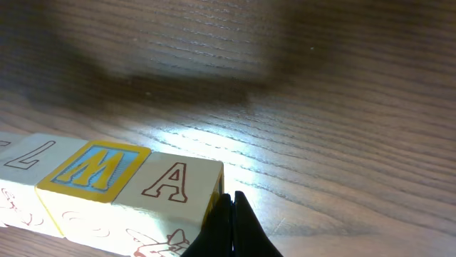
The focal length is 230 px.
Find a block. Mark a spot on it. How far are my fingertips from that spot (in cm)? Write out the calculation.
Where the fingertips would meet: pixel (225, 212), depth ≈ 9.5 cm
Block: pixel (32, 158), depth ≈ 10.5 cm
Ahead = object depth - fingertip depth = 10.5 - 9.5 = 1.0 cm
Right of the fingertips ≈ -8.9 cm
Down from the fingertips ≈ -2.1 cm
Straight-line distance = sqrt(ahead^2 + right^2 + down^2) = sqrt(1.0^2 + (-8.9)^2 + (-2.1)^2) = 9.2 cm
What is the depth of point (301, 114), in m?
0.134
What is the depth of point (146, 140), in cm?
15.5
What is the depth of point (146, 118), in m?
0.150
